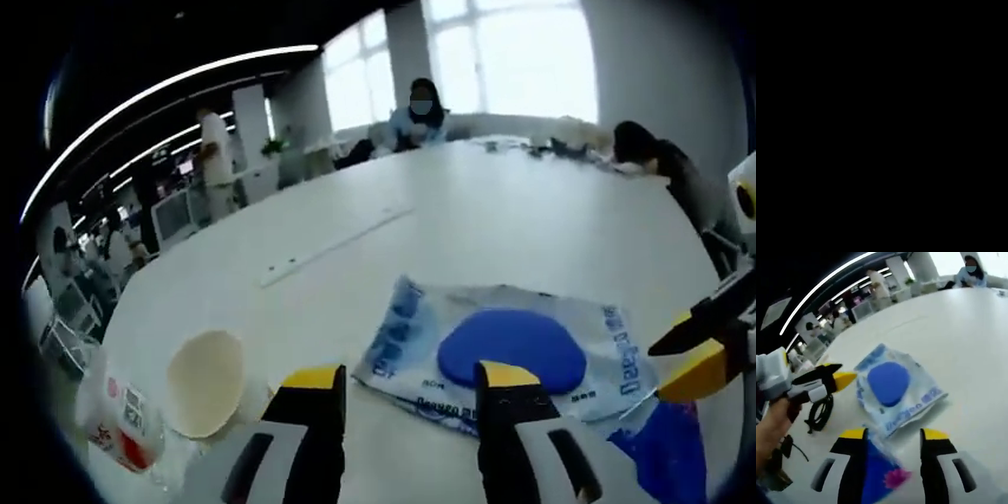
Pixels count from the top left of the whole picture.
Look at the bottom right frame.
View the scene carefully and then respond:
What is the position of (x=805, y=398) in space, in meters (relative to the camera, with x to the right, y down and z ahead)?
(-0.118, 0.030, 0.139)

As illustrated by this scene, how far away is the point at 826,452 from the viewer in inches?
6.82

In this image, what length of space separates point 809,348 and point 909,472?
3267 millimetres

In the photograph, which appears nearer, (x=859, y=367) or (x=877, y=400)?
(x=877, y=400)

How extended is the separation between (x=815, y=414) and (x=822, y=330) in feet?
10.166

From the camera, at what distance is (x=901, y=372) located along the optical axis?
0.657 ft

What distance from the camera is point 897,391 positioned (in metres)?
0.177

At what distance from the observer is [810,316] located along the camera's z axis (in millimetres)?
3726

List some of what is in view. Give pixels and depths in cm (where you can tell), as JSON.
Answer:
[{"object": "coiled black cable", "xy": [821, 412]}, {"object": "small blue packet", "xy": [876, 475], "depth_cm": 9.8}]

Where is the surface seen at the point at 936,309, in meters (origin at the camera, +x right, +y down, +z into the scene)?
(0.230, -0.308, 0.377)

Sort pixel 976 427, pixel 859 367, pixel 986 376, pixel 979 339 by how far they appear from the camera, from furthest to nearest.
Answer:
pixel 859 367 > pixel 979 339 > pixel 986 376 > pixel 976 427

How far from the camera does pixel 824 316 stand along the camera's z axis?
2.791m

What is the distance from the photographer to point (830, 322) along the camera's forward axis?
2606 millimetres

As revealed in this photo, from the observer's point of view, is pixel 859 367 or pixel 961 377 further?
pixel 859 367

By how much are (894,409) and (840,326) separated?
291.6cm

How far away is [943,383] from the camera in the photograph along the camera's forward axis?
0.157 meters

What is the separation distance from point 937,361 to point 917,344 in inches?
3.39

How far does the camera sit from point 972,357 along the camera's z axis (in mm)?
154
